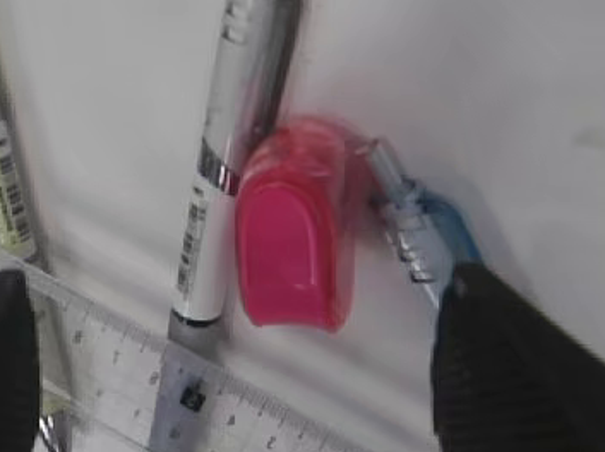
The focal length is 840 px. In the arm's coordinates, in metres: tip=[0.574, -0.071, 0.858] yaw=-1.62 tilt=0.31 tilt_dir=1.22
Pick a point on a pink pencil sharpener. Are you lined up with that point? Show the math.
Pink pencil sharpener: pixel (297, 226)
Spot straight below the gripper: (279, 199)
Error right in the image ≈ 0.003 m
Error up in the image ≈ -0.005 m
Image right, in the arm's axes = (cos(yaw), sin(yaw)) = (cos(-1.62), sin(-1.62)) = (-0.049, -0.999)
Image up, in the arm's axes = (-sin(yaw), cos(yaw)) = (0.999, -0.049)
Move = error right × image right + error up × image up = 0.003 × (-0.049, -0.999) + (-0.005) × (0.999, -0.049) = (-0.005, -0.003) m
Target = tip + move = (0.574, -0.071) + (-0.005, -0.003) = (0.569, -0.074) m
Distance to move = √((-0.005)² + (-0.003)²) = 0.006 m
Lined up (within 0.02 m)? 0.006 < 0.02, so yes
